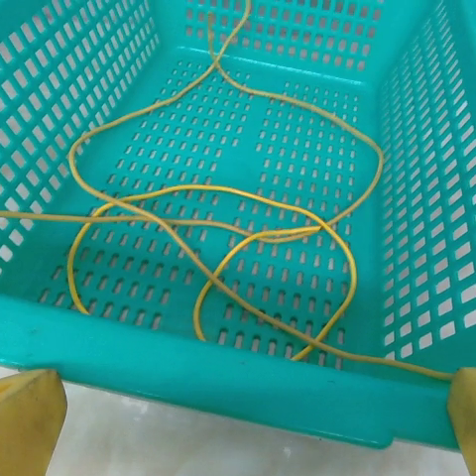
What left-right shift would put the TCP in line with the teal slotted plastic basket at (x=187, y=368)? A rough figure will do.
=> Estimate: 2 cm to the left.
